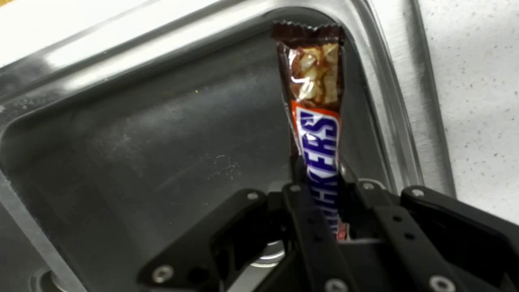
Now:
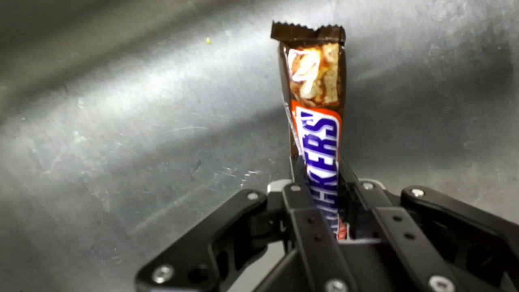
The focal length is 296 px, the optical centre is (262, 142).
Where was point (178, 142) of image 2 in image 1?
[181, 140]
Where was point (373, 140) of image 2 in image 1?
[279, 140]
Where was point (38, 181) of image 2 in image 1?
[102, 161]
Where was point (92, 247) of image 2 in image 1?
[130, 198]
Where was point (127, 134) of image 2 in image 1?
[153, 136]
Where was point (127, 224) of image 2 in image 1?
[152, 185]
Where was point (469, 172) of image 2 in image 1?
hidden
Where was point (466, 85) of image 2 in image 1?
hidden
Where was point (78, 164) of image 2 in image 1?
[125, 152]
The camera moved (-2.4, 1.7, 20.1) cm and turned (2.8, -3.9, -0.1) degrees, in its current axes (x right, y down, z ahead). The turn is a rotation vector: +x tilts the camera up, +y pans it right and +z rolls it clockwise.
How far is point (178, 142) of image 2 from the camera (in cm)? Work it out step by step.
Match in image 1: (181, 140)
Lens distortion: small
Corrected for the turn = (181, 140) rotated by (-2.8, 3.9, 0.1) degrees = (202, 154)
Shift in x = 202 - 178 = 24 px
Pixels from centre = 202 - 262 = -60 px
Depth = (focal length × move right - pixels from centre × move ahead) / shift = (296 × (-2.4) - (-60) × 20.1) / 24 = (-710.4 - (-1206)) / 24 = 495.6 / 24 = 20.7 cm
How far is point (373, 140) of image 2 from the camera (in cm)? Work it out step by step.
Match in image 1: (279, 140)
Lens distortion: small
Corrected for the turn = (279, 140) rotated by (-2.8, 3.9, 0.1) degrees = (299, 155)
Shift in x = 299 - 373 = -74 px
Pixels from centre = 299 - 262 = 37 px
Depth = (focal length × move right - pixels from centre × move ahead) / shift = (296 × (-2.4) - 37 × 20.1) / (-74) = (-710.4 - 743.7) / (-74) = -1454.1 / (-74) = 19.6 cm
